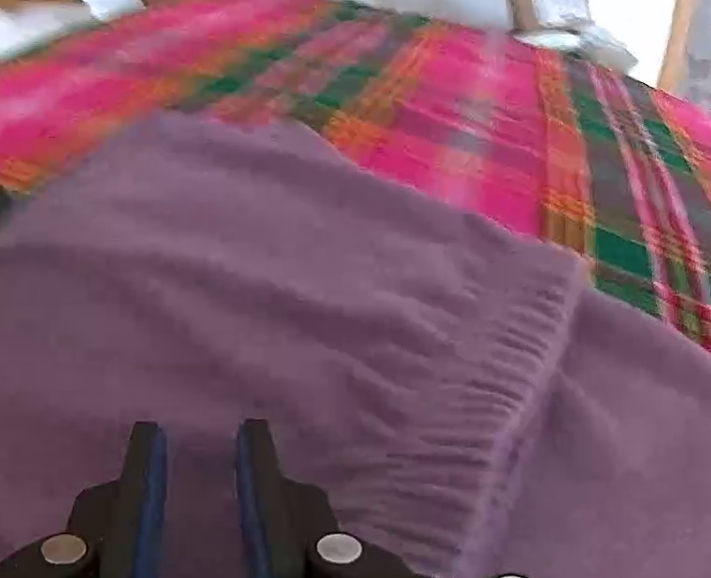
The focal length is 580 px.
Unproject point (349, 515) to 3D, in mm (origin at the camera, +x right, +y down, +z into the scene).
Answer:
(1, 49, 119)

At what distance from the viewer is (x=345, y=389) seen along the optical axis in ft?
0.490

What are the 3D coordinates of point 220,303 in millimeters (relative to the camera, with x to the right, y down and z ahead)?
(-40, 5, 169)

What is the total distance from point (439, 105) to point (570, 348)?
0.842ft

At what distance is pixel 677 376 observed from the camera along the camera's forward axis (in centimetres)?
18.5

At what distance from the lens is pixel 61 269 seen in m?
0.173

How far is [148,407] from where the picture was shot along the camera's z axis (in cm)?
14.1

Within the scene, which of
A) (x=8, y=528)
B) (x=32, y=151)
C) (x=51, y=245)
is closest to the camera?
(x=8, y=528)

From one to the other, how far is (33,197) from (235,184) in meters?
0.086

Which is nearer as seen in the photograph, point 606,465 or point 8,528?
point 8,528

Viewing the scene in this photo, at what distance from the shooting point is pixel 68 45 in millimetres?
437

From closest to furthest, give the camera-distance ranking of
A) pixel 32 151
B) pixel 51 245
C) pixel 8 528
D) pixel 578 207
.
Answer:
1. pixel 8 528
2. pixel 51 245
3. pixel 32 151
4. pixel 578 207

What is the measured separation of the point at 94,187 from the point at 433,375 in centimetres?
15.6

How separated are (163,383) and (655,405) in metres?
0.161

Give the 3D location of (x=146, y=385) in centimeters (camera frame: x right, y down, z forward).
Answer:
(-5.6, 2.7, 14.7)

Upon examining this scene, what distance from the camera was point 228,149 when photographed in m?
0.239

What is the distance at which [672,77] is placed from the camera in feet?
4.301

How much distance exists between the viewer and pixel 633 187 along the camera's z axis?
356mm

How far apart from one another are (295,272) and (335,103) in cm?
22.5

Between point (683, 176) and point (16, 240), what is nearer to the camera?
point (16, 240)

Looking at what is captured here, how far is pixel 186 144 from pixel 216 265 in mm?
93

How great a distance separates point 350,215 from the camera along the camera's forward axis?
0.699ft
